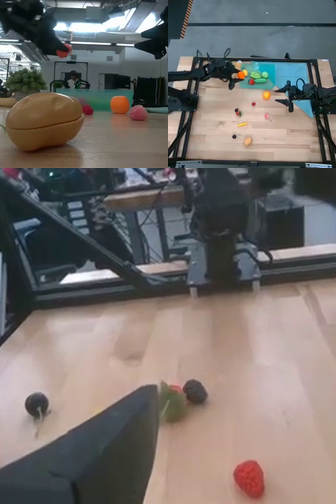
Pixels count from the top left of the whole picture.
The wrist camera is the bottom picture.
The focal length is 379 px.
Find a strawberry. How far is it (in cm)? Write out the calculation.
Location: (248, 478)
Edges: (248, 459), (248, 497)
Size in the image = 497 - 459 = 38 px
Actual size ≈ 2.8 cm
Distance = focal length × actual size / size in the image = 379 × 2.8 / 38 = 27.9 cm
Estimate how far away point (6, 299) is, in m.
0.645
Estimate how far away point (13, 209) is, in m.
0.601
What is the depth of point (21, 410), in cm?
42.7
